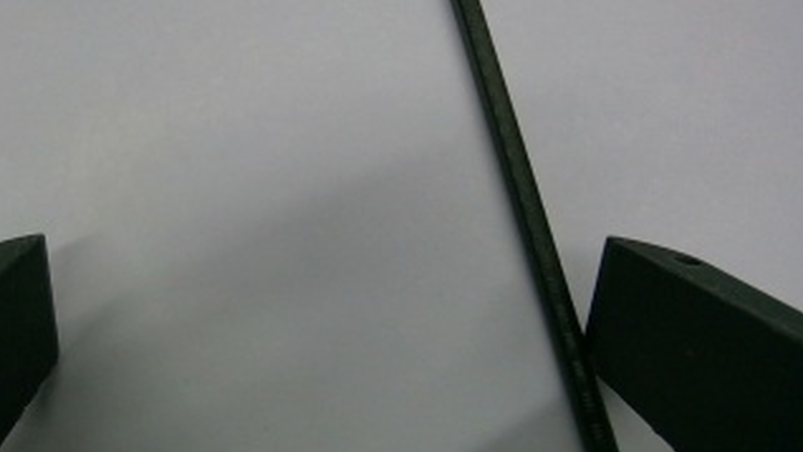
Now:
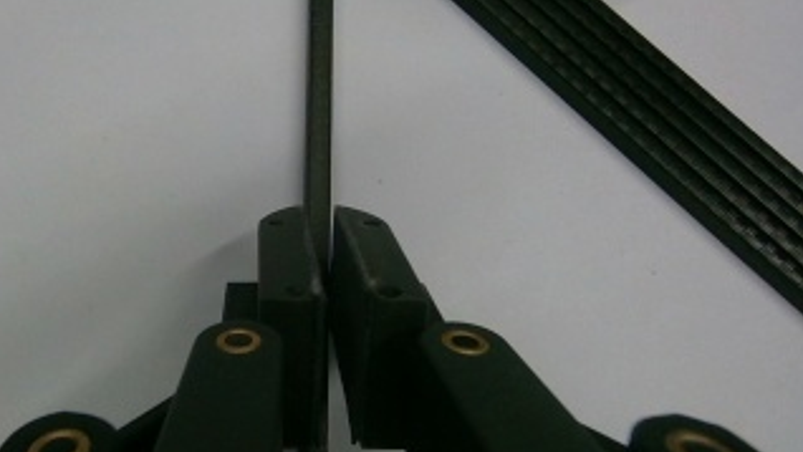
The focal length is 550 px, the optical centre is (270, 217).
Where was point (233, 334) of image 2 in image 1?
on the gripper
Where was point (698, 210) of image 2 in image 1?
out of view
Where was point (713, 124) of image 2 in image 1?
out of view
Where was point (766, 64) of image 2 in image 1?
out of view
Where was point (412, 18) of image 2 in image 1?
out of view
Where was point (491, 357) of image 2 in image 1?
on the gripper
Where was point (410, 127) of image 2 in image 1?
out of view
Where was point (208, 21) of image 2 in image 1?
out of view
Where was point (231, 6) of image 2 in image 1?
out of view
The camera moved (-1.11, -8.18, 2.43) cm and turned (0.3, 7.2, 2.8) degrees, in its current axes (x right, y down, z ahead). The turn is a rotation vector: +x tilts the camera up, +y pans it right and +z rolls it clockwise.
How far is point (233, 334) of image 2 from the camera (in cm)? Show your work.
Match in image 1: it moves with the camera, so can't triangulate
Depth by eye ~ 7.0 cm
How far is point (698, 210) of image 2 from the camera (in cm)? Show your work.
Match in image 1: out of view, so can't triangulate
Depth by eye ~ 12.6 cm
